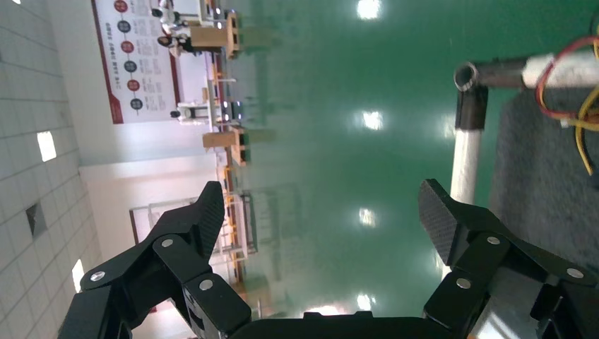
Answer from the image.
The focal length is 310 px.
### How far is the spot at (x=103, y=303) from where the picture was taken in mm?
82 mm

